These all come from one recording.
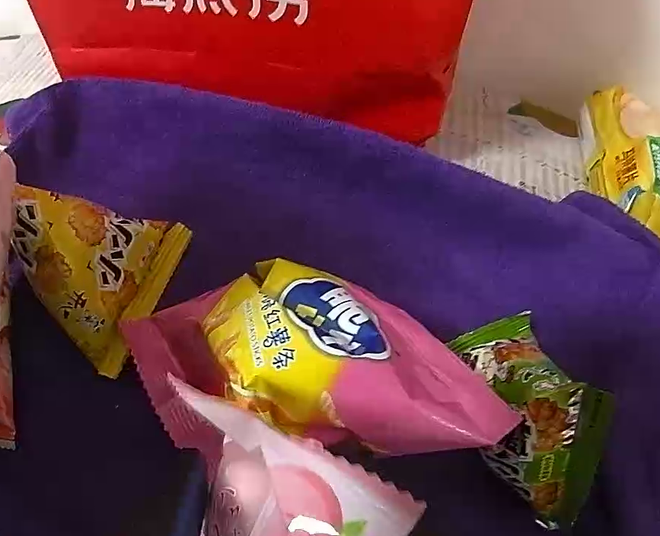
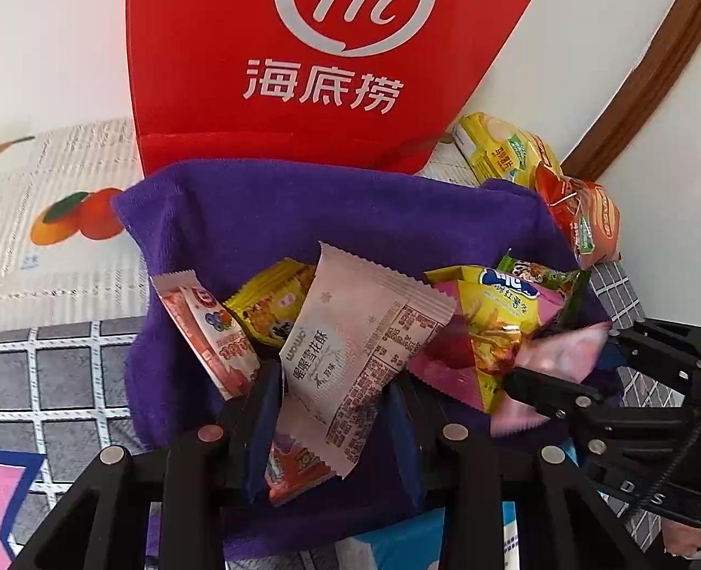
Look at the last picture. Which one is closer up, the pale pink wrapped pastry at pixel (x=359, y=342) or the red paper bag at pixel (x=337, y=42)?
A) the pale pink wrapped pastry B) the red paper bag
A

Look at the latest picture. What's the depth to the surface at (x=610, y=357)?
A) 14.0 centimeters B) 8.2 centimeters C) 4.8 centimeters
A

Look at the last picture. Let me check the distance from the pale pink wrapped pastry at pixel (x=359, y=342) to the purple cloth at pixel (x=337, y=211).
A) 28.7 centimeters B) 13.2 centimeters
B

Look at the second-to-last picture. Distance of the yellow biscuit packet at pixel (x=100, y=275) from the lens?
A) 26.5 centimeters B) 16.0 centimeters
B

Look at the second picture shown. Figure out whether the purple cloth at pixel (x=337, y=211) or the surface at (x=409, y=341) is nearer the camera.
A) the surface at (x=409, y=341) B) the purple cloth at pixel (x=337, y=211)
A

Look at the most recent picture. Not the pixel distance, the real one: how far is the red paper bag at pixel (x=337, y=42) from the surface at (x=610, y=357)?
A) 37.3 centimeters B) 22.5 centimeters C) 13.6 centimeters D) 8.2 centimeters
B

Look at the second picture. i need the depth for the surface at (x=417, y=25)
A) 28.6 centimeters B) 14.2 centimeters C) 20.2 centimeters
B

